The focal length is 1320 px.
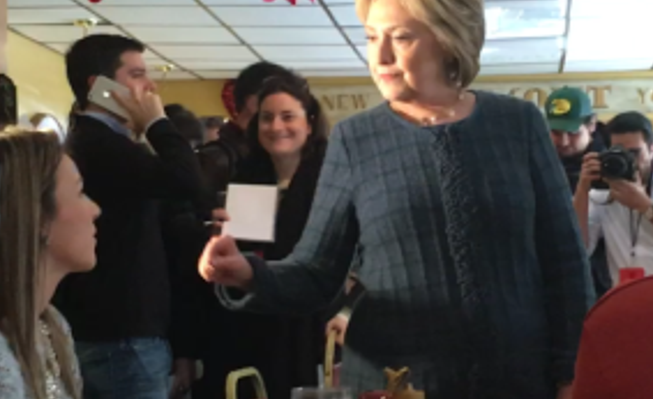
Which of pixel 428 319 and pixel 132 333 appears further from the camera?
pixel 132 333

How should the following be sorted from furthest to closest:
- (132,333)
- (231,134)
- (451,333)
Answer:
(231,134), (132,333), (451,333)

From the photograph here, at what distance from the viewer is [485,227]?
2325mm

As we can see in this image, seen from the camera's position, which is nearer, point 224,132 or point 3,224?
point 3,224

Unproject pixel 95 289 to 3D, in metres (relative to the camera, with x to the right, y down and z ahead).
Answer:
(-0.58, 0.23, 3.34)

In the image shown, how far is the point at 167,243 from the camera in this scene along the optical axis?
382cm

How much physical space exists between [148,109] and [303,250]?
121cm

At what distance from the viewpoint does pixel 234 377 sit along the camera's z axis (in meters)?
2.90

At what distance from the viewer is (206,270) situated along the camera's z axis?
94.1 inches

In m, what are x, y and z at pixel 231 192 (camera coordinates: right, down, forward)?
(-0.25, -0.02, 3.56)

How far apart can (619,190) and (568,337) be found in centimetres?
255

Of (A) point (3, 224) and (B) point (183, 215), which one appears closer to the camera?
(A) point (3, 224)

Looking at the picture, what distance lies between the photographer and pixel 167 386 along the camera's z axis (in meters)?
3.53

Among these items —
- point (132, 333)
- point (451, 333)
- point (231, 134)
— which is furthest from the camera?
point (231, 134)

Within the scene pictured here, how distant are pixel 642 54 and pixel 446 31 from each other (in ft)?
32.0

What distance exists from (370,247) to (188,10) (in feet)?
23.8

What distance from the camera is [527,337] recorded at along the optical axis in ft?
7.52

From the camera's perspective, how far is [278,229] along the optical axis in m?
3.79

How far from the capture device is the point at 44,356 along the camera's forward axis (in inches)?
90.9

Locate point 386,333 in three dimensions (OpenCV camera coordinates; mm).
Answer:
(107, 238, 2333)

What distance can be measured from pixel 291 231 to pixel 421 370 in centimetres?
151

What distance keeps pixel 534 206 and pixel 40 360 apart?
0.90 metres

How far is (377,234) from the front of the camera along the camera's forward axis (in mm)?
2389
